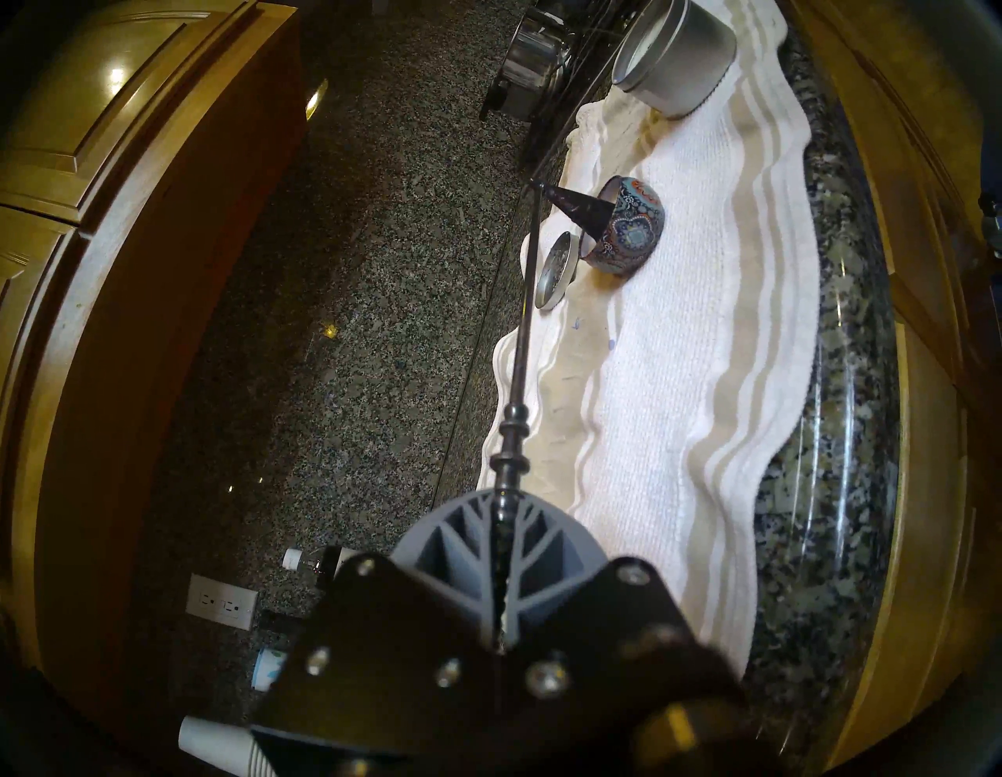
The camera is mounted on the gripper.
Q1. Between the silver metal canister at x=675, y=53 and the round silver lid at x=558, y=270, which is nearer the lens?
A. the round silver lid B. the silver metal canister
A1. B

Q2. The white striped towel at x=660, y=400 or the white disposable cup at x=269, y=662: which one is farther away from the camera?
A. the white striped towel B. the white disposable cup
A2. B

